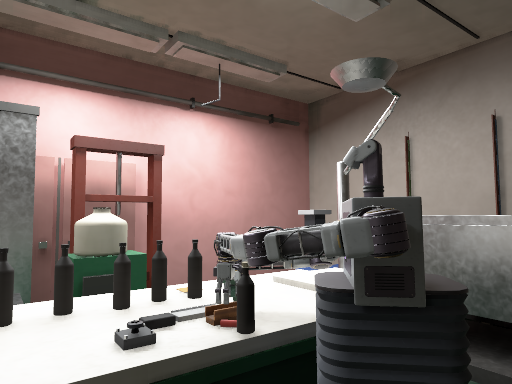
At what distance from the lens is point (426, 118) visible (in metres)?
4.708

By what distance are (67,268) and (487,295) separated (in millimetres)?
2948

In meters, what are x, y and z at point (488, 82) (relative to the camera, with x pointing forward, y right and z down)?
(4.129, 2.668, -1.256)

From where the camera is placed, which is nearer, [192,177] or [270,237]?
[270,237]

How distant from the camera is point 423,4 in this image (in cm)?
341.8

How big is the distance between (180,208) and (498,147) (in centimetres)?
391.7

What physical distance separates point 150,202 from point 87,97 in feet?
4.839

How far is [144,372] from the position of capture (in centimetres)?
106.2

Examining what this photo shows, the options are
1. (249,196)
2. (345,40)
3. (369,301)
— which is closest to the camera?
(369,301)

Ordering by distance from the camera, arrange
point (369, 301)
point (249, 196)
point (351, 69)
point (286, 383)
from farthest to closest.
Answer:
1. point (249, 196)
2. point (351, 69)
3. point (286, 383)
4. point (369, 301)

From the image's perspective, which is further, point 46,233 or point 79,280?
point 46,233

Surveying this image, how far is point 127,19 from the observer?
363.1 cm

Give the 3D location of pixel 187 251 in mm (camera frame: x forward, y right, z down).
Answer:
(4945, -941, 818)

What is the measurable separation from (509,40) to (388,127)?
1665 millimetres

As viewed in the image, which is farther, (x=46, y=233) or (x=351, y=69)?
(x=46, y=233)

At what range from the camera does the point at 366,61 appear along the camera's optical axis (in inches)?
80.06

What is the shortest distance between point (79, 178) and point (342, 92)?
4160 mm

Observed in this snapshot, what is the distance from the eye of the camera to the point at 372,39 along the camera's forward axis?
4135mm

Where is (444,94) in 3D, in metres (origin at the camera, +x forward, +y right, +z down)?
(4.529, 2.373, -1.227)

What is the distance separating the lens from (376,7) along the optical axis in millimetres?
3237

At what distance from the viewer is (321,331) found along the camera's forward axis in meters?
1.046

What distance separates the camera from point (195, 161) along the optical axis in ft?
16.715

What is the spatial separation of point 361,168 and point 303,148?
48.28 inches
